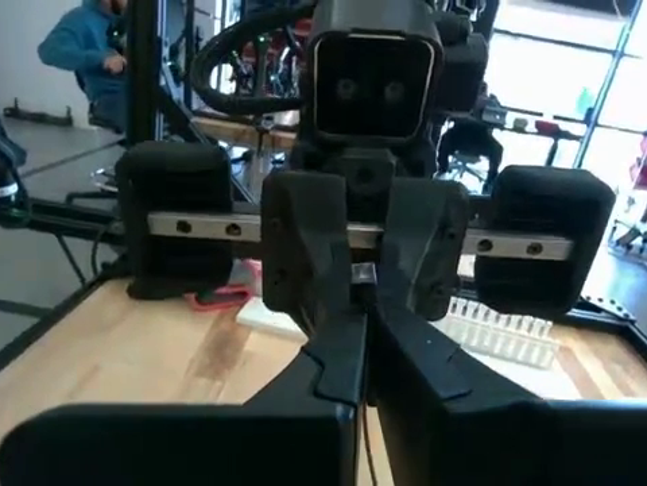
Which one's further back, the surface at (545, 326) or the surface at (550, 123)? surface at (550, 123)
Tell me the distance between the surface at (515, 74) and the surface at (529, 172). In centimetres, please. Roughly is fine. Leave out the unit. 477
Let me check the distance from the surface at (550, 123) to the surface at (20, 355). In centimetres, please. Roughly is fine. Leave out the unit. 468
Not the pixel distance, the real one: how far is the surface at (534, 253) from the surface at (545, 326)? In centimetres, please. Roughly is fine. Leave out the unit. 45
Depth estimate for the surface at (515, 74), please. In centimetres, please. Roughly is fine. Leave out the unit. 425
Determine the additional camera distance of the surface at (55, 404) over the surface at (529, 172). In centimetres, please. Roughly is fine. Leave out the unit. 23
